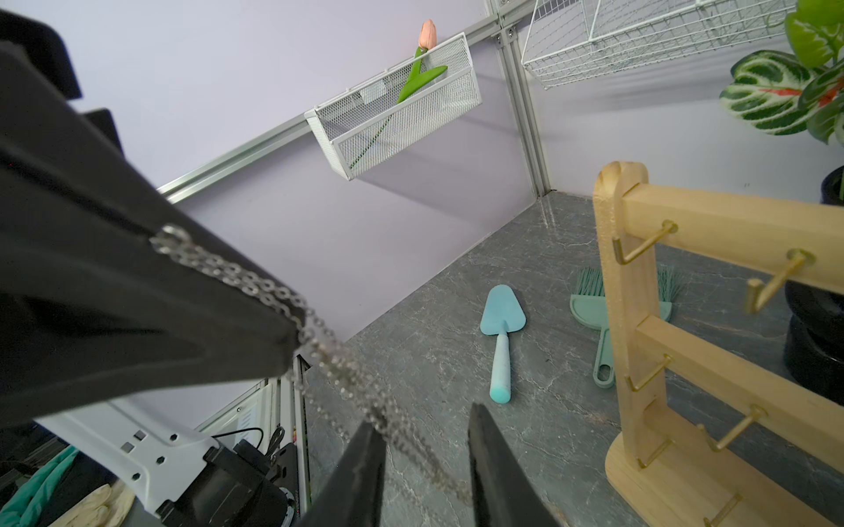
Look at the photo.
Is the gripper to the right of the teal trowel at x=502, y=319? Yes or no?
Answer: no
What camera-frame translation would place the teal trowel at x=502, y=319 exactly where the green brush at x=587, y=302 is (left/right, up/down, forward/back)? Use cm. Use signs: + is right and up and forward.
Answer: 11.5, 3.1, -4.0
